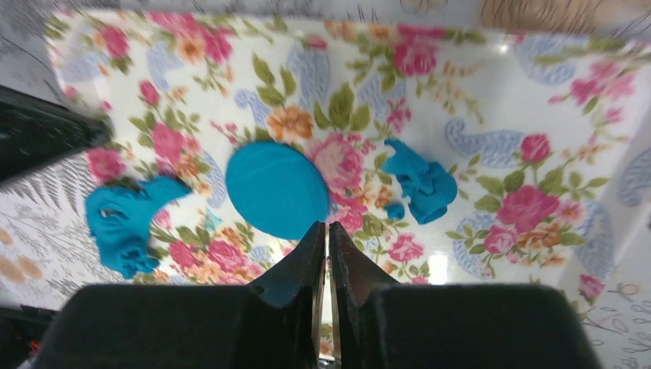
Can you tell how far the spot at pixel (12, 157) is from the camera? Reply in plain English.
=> Close to 175 millimetres.
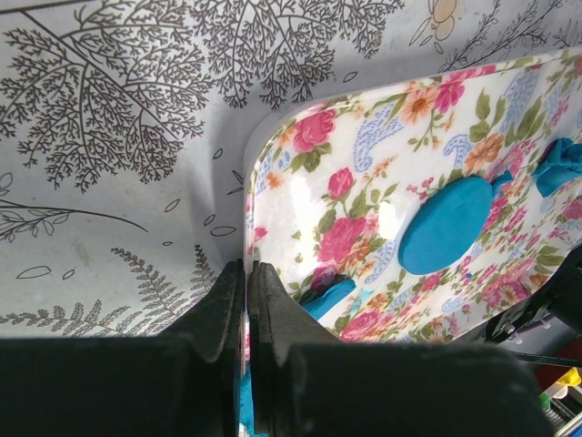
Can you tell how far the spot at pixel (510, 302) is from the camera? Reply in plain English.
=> Close to 337 millimetres.
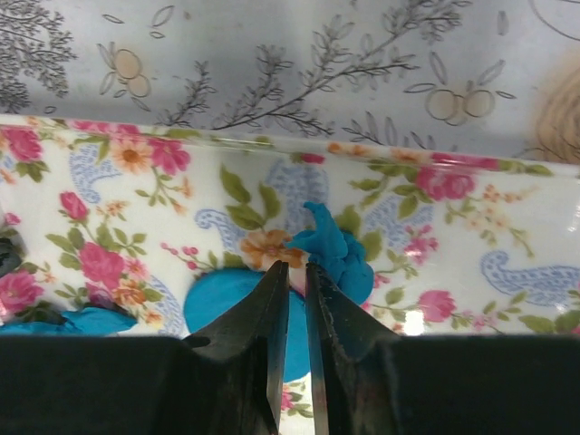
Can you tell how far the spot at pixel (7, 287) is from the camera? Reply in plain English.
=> Close to 191 millimetres.
